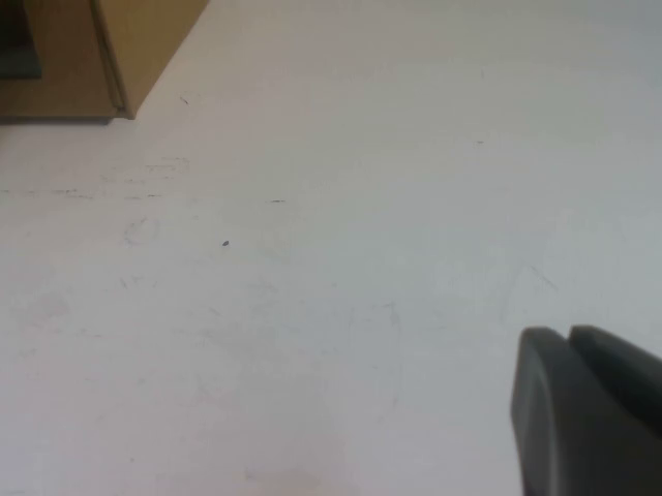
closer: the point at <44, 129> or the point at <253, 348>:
the point at <253, 348>
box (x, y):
<124, 42>
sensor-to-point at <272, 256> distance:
241 millimetres
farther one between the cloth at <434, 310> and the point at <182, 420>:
cloth not found
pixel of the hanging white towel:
not in the image
